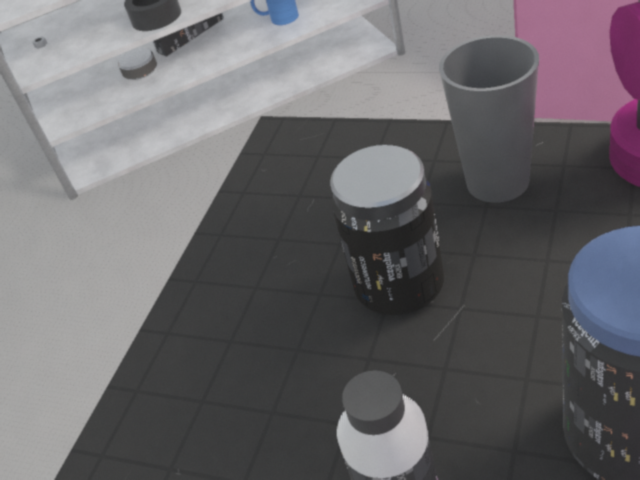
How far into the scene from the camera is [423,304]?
57.0 cm

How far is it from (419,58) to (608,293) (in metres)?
1.69

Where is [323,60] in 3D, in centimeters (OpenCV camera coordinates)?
(0.9, -44.5, 207.3)

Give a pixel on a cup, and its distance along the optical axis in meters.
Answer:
(492, 112), 0.571 meters

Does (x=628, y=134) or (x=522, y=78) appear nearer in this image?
(x=522, y=78)

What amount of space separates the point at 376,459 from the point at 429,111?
59.15 inches

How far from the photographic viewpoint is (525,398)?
0.51 metres

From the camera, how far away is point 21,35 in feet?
6.18

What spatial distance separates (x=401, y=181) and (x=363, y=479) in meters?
0.18

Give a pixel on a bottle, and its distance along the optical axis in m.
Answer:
(383, 431), 0.414 m

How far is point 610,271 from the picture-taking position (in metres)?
0.40

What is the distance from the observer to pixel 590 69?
64.21 inches

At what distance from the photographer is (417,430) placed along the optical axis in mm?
426

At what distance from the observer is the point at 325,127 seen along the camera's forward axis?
755 millimetres

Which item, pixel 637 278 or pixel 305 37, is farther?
pixel 305 37

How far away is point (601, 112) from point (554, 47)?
0.18 metres

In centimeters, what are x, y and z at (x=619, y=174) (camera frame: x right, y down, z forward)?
(22.5, -4.9, 62.7)

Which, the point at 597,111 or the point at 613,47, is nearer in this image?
the point at 613,47

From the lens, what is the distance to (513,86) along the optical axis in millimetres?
557
